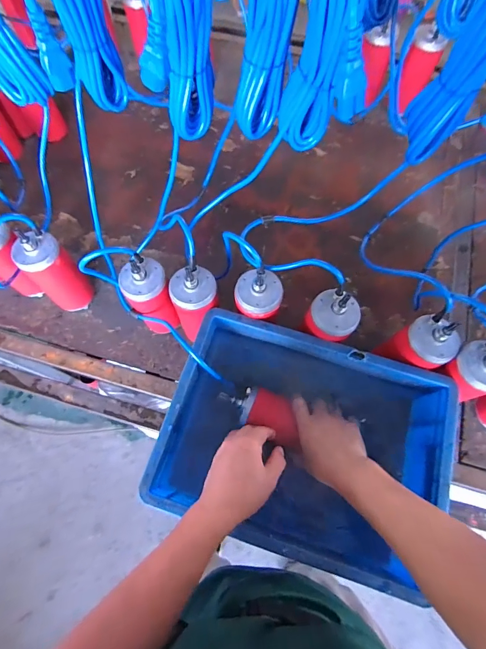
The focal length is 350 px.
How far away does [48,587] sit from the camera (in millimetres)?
1188

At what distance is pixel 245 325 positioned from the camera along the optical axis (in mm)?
556

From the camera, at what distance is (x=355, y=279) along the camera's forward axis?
28.97 inches

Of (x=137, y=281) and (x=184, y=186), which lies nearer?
(x=137, y=281)

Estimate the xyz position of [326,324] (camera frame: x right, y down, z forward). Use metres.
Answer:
(0.128, 0.000, 0.530)

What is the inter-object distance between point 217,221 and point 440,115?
19.84 inches

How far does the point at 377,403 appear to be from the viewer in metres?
0.587

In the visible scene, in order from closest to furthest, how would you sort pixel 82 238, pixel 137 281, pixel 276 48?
pixel 276 48, pixel 137 281, pixel 82 238

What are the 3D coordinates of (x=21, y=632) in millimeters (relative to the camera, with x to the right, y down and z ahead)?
(-724, 1005, 1133)

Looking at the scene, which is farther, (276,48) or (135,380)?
(135,380)

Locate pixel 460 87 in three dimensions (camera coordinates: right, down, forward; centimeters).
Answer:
(22.1, -24.1, 35.3)

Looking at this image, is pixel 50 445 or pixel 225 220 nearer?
pixel 225 220

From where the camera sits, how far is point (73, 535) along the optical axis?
1.241m

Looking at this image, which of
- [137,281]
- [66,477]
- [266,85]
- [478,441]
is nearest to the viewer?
[266,85]

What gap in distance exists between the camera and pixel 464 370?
19.61 inches

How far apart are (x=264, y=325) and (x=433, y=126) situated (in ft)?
1.089

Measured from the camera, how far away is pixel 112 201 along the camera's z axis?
31.61 inches

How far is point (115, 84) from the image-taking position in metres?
0.467

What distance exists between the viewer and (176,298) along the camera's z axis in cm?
53.6

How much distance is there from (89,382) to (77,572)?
97.6 centimetres

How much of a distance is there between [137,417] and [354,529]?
0.409 metres

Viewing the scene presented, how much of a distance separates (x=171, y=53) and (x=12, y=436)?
1.457 metres

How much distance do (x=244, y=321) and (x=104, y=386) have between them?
1.009 feet
